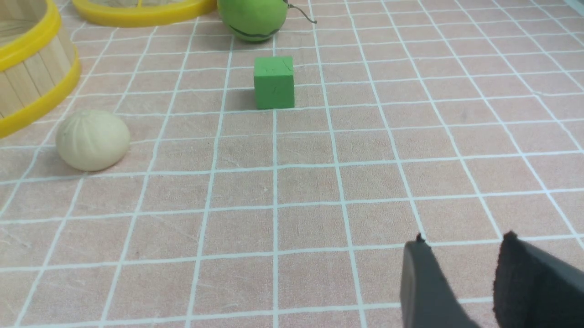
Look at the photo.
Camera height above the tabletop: 22.1 cm.
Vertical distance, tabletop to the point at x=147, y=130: 0.0 cm.
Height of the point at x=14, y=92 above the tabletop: 3.3 cm.
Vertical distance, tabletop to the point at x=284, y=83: 2.6 cm.
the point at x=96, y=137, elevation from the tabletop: 3.0 cm.
